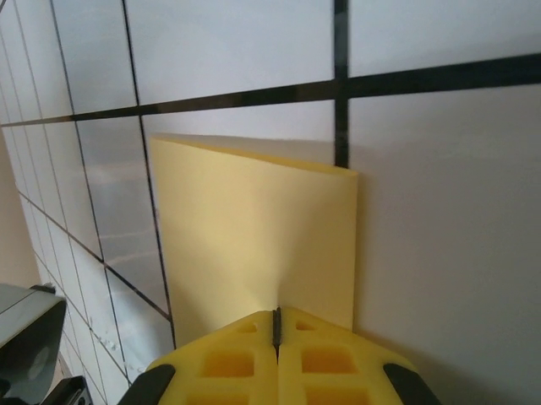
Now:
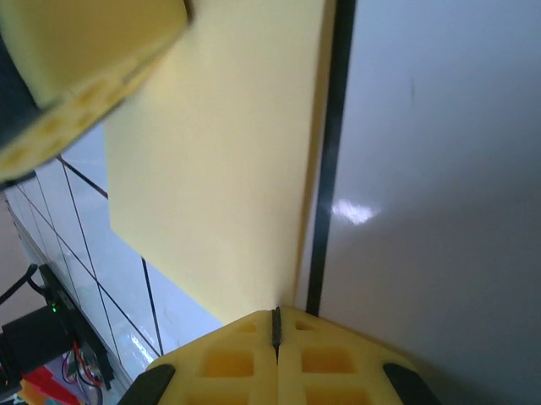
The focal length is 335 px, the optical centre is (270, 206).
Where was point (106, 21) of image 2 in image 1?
out of view
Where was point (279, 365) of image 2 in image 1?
on the gripper
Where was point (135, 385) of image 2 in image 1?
on the gripper
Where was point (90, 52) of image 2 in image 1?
out of view
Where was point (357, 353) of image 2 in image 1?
on the gripper
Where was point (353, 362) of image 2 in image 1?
on the gripper
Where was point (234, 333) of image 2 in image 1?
on the gripper
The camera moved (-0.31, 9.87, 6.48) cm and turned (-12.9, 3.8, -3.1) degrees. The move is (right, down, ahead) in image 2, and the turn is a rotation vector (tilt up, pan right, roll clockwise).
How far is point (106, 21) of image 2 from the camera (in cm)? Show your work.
Match in image 1: out of view, so can't triangulate
Estimated depth ≈ 6.3 cm
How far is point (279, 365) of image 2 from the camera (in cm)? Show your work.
Match in image 1: it moves with the camera, so can't triangulate
Estimated depth ≈ 6.3 cm
